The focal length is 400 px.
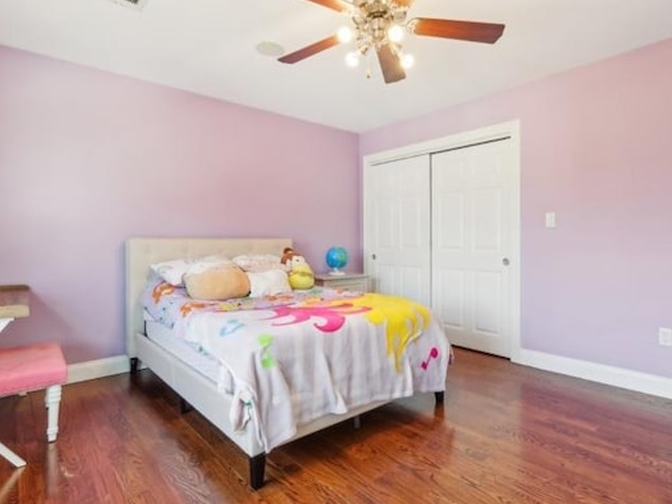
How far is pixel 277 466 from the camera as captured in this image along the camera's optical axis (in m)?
1.94

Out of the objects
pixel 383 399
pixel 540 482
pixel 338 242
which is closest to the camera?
pixel 540 482

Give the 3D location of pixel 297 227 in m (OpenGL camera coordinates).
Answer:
(-0.42, 0.27, -4.48)

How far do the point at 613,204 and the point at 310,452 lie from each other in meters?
2.73

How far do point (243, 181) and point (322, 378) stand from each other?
8.61ft

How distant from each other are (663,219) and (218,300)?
124 inches

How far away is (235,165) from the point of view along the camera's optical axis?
13.1 ft

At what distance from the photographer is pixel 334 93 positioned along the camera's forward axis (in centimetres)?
368

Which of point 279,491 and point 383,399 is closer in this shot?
point 279,491

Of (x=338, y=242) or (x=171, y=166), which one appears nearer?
(x=171, y=166)

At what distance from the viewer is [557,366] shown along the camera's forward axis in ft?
10.3

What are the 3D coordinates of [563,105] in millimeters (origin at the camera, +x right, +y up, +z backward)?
(1850, 1185, -3093)

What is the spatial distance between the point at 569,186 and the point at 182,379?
315 cm

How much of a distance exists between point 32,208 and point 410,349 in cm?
289

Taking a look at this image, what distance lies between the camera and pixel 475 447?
6.64ft

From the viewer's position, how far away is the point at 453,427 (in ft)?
7.39

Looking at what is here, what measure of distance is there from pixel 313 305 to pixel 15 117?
8.32 feet

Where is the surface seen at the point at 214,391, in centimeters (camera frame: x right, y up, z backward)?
(-60, -70, -202)

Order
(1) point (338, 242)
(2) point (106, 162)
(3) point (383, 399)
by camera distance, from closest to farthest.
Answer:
(3) point (383, 399) → (2) point (106, 162) → (1) point (338, 242)

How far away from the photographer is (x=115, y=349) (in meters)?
3.40

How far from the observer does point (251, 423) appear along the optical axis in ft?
5.69

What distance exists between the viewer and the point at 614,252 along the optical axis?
2.83 meters
